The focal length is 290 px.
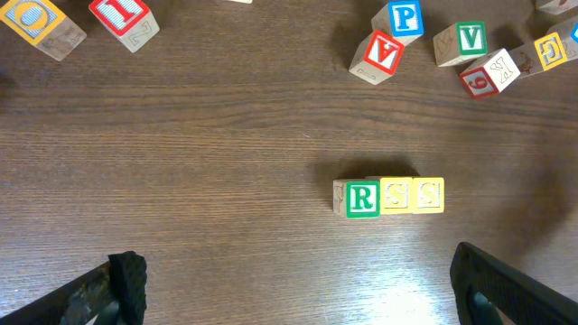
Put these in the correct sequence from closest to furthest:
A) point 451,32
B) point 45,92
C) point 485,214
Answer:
point 45,92, point 451,32, point 485,214

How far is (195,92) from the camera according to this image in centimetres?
24.4

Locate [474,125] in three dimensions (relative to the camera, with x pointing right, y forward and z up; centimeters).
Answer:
(18.9, 29.8, 3.9)

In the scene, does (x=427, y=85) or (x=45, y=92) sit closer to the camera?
(x=45, y=92)

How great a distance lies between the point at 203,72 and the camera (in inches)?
9.66

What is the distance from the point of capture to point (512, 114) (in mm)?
307

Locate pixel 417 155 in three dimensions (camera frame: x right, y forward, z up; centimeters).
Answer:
(12.4, 28.4, 0.7)

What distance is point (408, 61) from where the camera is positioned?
284 millimetres

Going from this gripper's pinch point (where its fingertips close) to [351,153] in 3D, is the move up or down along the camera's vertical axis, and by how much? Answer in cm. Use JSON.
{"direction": "up", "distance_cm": 4.2}

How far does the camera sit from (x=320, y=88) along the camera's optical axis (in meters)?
0.266

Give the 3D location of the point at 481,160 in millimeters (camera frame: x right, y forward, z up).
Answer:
(198, 299, 3)

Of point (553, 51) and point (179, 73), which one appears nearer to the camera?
point (179, 73)

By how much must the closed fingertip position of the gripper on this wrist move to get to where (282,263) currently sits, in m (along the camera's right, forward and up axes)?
(-0.005, 0.162, -0.054)

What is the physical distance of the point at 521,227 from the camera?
30.8cm

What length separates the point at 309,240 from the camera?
0.262 m

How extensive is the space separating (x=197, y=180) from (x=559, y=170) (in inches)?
14.97

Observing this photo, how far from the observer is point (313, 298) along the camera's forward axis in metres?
0.262

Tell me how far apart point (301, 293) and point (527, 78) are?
0.326m

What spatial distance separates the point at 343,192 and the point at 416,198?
0.065m

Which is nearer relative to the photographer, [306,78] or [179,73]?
[179,73]

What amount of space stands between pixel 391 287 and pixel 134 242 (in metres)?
0.232

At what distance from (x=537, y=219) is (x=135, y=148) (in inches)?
15.95

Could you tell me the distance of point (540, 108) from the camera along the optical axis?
31.5 centimetres

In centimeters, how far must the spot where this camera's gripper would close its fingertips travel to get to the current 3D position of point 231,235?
16.3

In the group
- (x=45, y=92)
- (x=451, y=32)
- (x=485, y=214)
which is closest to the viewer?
(x=45, y=92)

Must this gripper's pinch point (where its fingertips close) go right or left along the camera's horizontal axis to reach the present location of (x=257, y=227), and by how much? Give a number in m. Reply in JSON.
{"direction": "left", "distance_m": 0.026}

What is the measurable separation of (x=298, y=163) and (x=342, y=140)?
0.047 metres
